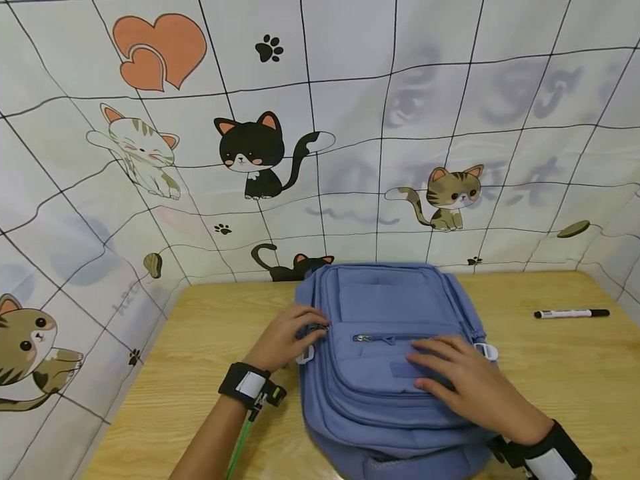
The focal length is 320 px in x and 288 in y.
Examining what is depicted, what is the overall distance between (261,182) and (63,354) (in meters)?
0.411

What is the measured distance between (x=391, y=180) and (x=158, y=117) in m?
0.398

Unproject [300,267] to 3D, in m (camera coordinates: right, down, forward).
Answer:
(-0.048, 0.076, 0.777)

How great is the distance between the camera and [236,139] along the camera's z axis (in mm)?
500

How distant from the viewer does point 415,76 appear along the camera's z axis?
0.467m

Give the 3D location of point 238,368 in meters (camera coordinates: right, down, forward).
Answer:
(-0.126, 0.221, 0.490)

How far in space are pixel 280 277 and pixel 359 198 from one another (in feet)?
1.035

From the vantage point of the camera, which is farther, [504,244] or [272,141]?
[504,244]

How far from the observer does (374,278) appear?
629 millimetres

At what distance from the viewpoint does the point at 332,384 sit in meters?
0.485

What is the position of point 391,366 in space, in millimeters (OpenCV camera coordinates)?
(110, 216, 482)

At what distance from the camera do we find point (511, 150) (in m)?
0.554

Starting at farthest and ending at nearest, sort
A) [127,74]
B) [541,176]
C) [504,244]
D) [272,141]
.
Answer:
[504,244]
[541,176]
[272,141]
[127,74]

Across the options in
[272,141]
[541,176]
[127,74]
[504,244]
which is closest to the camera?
[127,74]

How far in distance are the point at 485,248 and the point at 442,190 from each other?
0.733 ft

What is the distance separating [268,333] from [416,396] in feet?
0.791

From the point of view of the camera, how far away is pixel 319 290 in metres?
0.670

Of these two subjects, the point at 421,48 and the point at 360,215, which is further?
the point at 360,215

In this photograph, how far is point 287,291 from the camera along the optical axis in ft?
2.632

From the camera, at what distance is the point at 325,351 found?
0.539 metres

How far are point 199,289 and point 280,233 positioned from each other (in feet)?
0.925

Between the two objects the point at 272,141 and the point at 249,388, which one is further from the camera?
the point at 272,141

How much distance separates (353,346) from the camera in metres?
0.516
